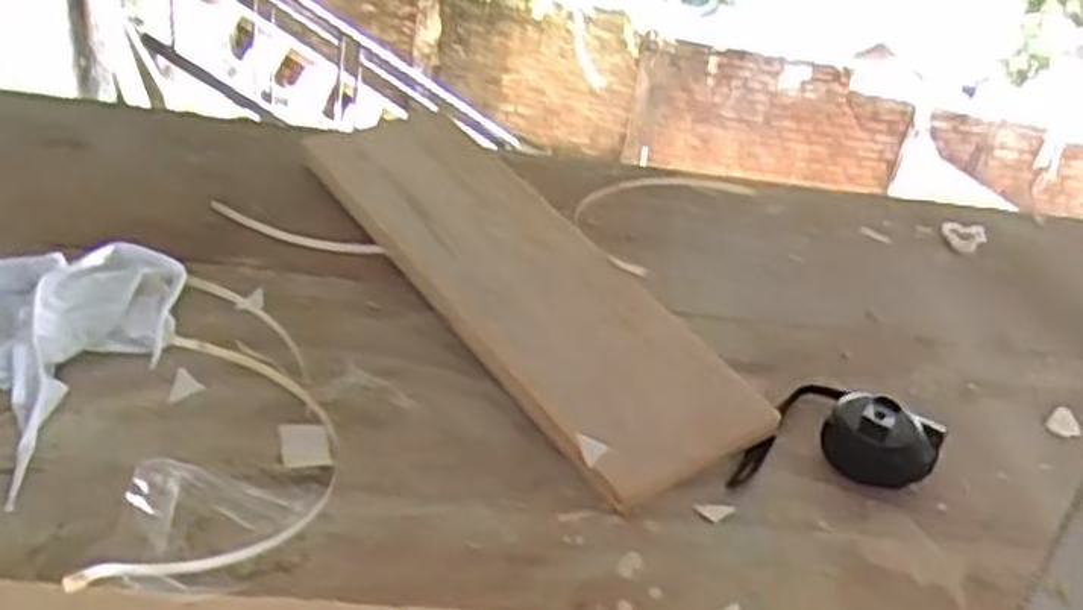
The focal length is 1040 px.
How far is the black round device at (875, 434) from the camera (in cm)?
64.6
